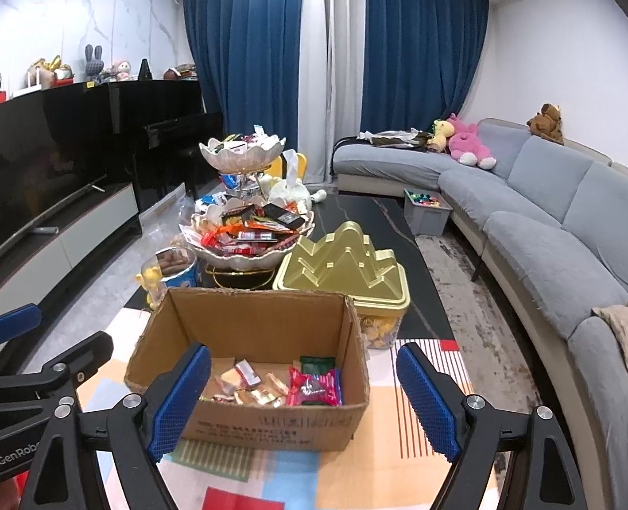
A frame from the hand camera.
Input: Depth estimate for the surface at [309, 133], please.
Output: ~2349 millimetres
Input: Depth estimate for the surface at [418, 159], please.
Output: ~1764 millimetres
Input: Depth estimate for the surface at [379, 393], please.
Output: ~358 millimetres
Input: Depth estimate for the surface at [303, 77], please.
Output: ~2081 millimetres
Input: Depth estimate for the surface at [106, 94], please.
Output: ~1113 millimetres
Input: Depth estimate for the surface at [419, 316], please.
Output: ~497 millimetres
